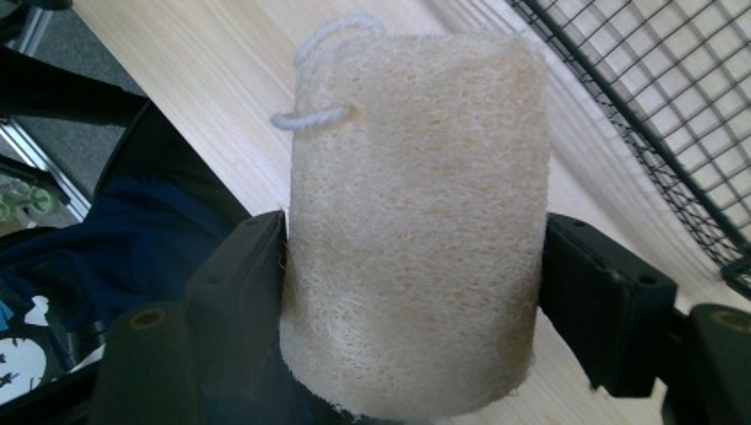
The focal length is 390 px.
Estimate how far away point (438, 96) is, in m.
0.07
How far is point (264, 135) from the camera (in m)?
0.27
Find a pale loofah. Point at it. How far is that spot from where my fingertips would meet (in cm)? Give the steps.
Where the fingertips would meet: at (405, 234), depth ≈ 11.2 cm
Pale loofah: at (420, 172), depth ≈ 6.9 cm
Forward = object depth − fingertip depth = 6.9 − 11.2 = -4.3 cm
Right of the fingertips ≈ -0.1 cm
Down from the fingertips ≈ -1.4 cm
Straight-line distance = √(forward² + right² + down²) = √((-4.3)² + (-0.1)² + (-1.4)²) = 4.5 cm
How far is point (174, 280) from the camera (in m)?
0.35
